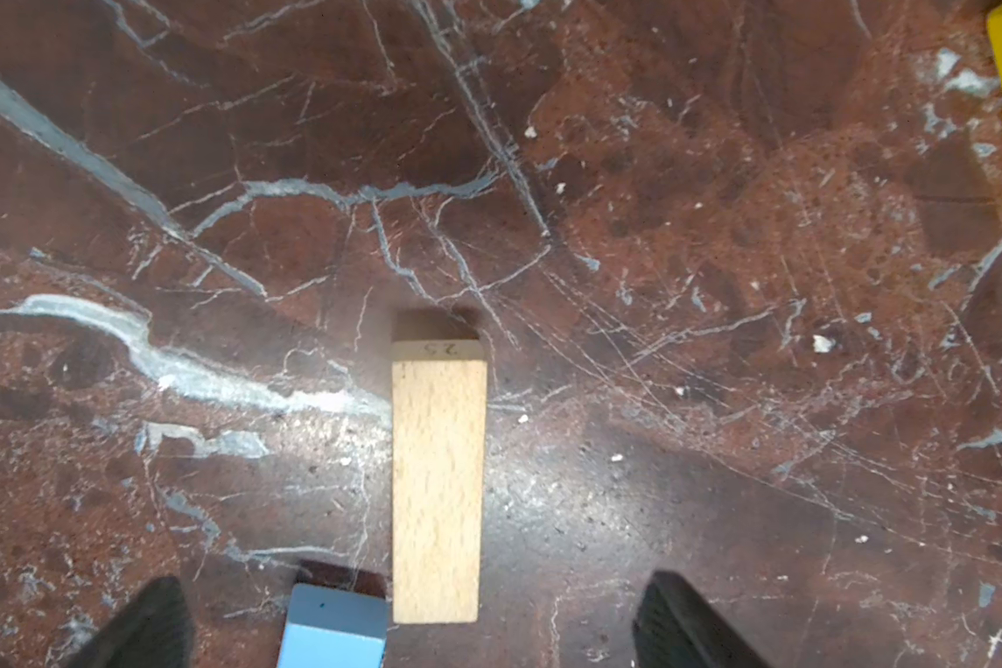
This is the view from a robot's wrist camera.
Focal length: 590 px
For the pale tan wooden block, the width is 2.4 centimetres.
The depth of the pale tan wooden block is 14.9 centimetres.
The object referred to as the pale tan wooden block is roughly 7.8 centimetres long.
